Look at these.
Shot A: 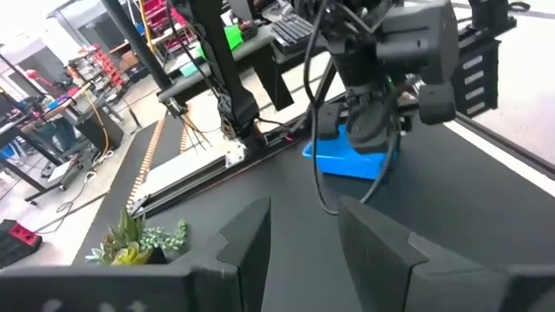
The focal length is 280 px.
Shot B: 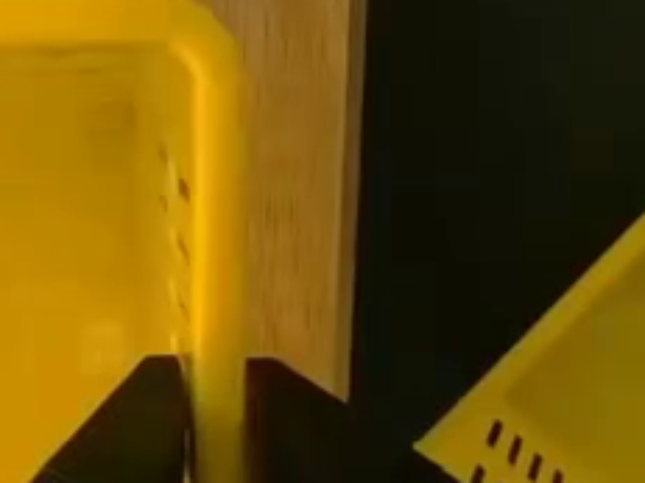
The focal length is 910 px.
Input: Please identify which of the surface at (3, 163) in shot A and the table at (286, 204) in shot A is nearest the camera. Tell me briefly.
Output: the table at (286, 204) in shot A
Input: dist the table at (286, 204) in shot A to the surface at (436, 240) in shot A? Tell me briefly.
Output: Around 251 millimeters, point to point.
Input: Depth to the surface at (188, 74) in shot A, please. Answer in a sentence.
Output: I'd estimate 1003 millimeters.
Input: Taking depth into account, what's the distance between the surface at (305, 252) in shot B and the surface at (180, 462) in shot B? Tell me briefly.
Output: Around 68 millimeters.
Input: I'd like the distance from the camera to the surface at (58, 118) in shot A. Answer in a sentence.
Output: It's about 3767 millimeters away.
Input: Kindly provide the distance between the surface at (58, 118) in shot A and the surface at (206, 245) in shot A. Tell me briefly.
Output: 4789 millimeters or so.
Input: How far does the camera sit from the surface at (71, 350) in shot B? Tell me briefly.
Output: Approximately 162 millimeters.
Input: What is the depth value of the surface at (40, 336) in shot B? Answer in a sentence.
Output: The depth is 160 millimeters.
